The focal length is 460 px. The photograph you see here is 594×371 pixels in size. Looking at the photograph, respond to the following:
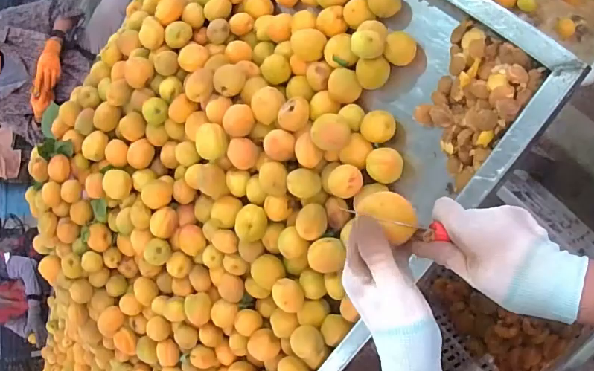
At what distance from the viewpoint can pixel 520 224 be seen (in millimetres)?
333

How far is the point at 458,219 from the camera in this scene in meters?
0.34

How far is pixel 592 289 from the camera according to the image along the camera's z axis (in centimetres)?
29.0

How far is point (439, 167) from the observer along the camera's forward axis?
52.2cm

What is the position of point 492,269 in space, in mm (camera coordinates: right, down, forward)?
(147, 64, 320)

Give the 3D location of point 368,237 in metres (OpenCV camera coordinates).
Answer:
(0.055, 0.040, 0.346)

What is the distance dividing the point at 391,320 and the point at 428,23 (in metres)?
0.38

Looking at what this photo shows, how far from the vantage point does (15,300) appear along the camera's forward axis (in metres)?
1.62

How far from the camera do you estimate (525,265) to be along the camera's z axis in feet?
1.03

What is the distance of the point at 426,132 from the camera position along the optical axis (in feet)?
1.72

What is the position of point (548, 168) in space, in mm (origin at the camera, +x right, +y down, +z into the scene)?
(471, -36, 772)

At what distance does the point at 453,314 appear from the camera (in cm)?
85.9

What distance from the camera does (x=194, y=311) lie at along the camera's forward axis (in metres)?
0.68
